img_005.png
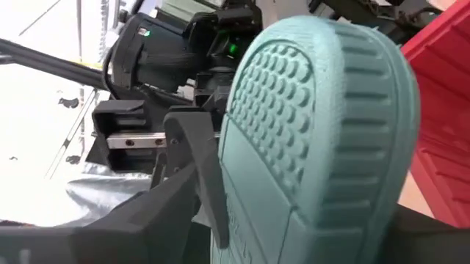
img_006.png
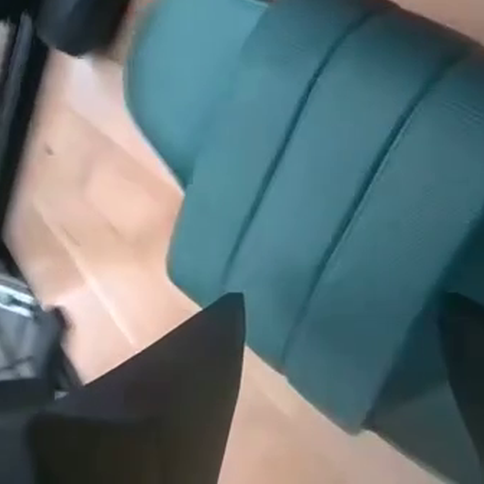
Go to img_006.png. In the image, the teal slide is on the right.
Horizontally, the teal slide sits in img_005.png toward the right.
